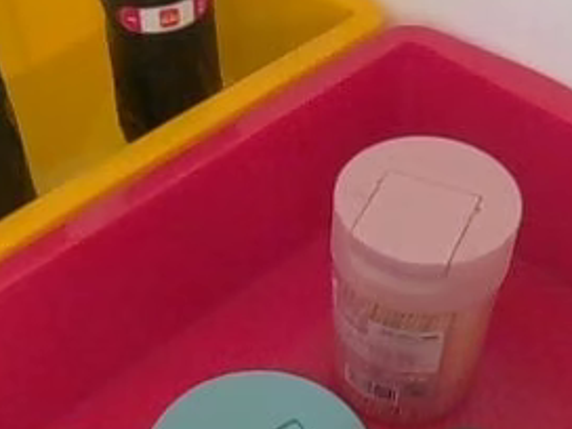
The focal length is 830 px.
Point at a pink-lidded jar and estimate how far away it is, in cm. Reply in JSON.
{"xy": [427, 217], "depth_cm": 21.4}
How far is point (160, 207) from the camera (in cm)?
25.1
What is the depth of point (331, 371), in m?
0.28
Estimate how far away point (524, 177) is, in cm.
28.3
